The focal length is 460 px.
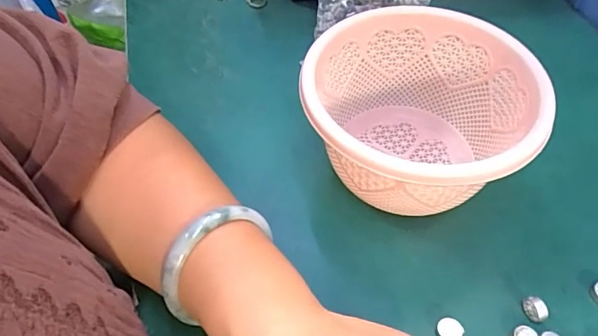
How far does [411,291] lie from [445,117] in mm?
148

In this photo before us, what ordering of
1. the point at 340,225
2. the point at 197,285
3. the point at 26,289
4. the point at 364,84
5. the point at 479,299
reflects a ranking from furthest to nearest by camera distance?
the point at 364,84
the point at 340,225
the point at 479,299
the point at 197,285
the point at 26,289

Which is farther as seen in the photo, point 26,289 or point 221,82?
point 221,82

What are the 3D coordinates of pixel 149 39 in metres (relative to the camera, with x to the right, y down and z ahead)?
(-0.145, -0.125, 0.443)

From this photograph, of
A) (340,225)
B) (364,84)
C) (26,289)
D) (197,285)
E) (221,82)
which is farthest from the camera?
(221,82)

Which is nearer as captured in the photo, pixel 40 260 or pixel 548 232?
pixel 40 260

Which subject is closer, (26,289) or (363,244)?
(26,289)

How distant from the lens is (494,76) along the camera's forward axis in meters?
0.320

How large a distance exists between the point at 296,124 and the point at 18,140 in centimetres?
19.9

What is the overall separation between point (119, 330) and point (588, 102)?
1.264ft

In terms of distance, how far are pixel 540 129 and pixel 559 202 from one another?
99mm

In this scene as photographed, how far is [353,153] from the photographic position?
0.248m

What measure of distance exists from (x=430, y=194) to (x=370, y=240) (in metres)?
0.060

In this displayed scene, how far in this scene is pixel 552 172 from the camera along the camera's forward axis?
345mm

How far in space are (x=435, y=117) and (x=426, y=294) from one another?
148 mm

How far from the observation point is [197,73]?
41.5 centimetres

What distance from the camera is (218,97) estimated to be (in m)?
0.398

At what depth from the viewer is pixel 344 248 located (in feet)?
1.023

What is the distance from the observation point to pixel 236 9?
0.469m

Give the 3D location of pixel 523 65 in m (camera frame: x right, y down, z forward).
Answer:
(0.144, -0.066, 0.295)

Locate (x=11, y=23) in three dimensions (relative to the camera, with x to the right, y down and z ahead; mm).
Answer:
(-159, -80, 253)

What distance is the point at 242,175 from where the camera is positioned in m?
0.356

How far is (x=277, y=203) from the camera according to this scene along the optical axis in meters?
0.338
